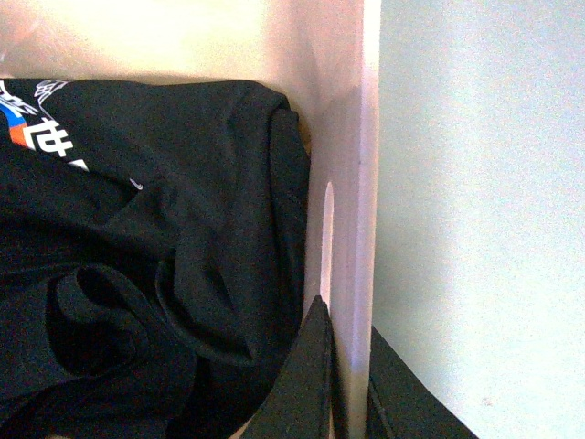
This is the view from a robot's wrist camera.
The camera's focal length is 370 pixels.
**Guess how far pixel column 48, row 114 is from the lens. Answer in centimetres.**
22.2 cm

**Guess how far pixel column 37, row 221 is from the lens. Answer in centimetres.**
23.0 cm

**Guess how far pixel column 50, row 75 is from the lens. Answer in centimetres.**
23.1 cm

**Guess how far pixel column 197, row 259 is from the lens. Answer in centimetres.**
19.7 cm

